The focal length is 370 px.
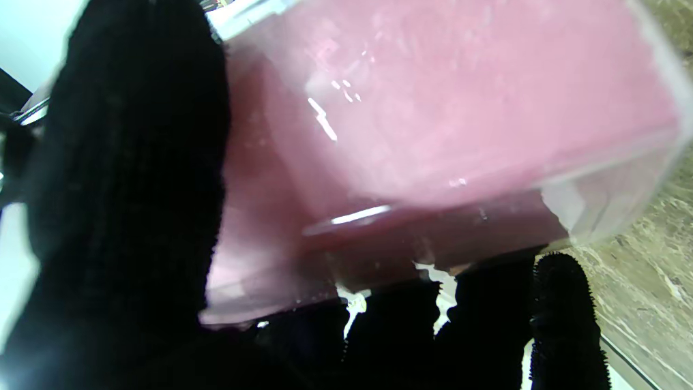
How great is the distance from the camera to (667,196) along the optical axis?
0.609ft

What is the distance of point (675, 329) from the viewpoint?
0.259 meters

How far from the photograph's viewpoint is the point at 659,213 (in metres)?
0.198

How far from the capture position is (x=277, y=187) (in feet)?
0.236

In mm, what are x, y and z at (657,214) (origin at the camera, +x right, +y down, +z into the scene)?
(170, 11, 199)

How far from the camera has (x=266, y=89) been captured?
7.2 cm

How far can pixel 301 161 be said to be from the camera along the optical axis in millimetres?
71

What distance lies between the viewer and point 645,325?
29.4 cm

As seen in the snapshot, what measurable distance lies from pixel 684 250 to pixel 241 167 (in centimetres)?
24.3

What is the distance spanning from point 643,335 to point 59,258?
0.410 meters

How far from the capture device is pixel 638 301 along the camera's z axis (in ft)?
0.927

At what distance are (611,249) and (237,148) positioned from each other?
29.2 cm

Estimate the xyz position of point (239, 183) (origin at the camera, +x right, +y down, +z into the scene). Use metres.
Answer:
(-0.021, -0.002, 0.073)

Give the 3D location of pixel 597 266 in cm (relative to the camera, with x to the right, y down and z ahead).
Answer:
(20.8, 5.9, 30.3)

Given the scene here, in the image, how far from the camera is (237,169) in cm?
7.3
